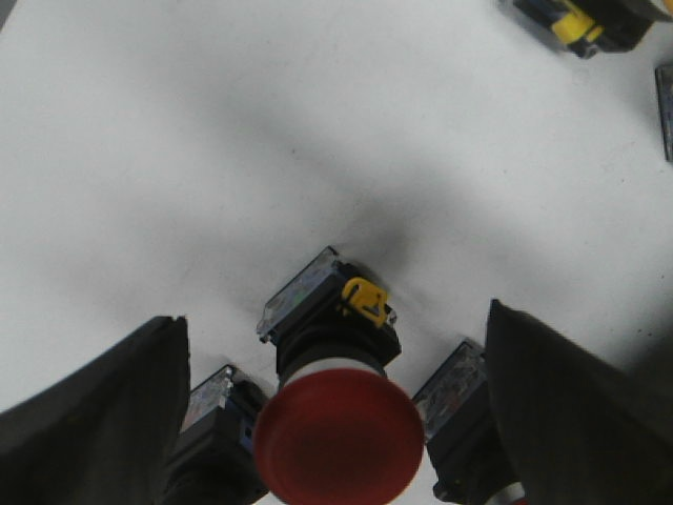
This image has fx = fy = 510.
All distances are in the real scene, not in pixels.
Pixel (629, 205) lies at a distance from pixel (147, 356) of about 17 centimetres.
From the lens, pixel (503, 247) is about 18 centimetres away.
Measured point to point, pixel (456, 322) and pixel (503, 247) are 3 centimetres apart.
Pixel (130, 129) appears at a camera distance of 16 centimetres.
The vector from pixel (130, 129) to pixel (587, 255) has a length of 16 centimetres.
